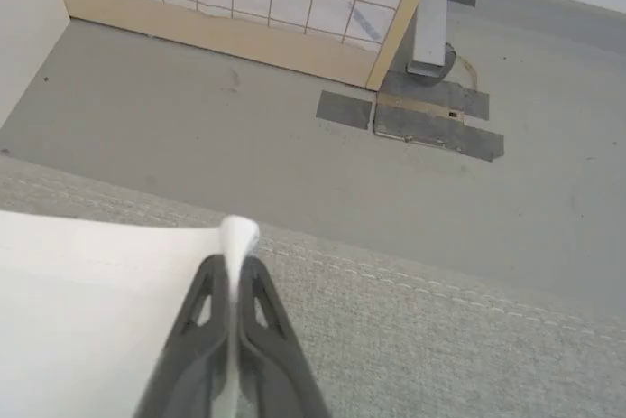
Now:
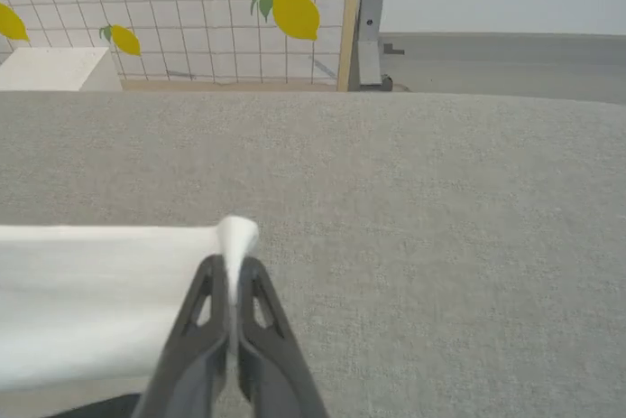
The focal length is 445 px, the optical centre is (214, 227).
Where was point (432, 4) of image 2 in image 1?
out of view
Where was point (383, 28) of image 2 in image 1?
out of view
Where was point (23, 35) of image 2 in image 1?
out of view
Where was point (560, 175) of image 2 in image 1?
out of view
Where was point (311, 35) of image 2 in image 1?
out of view
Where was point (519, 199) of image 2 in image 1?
out of view
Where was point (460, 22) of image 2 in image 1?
out of view
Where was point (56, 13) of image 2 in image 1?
out of view
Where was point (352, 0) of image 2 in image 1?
out of view
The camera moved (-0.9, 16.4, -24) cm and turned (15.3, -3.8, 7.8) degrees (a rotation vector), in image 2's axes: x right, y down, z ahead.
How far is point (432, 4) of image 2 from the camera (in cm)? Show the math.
Same point in image 1: out of view, so can't triangulate
Depth ≈ 81.0 cm
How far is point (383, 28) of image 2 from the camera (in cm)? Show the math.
Same point in image 1: out of view, so can't triangulate
Depth ≈ 86.1 cm
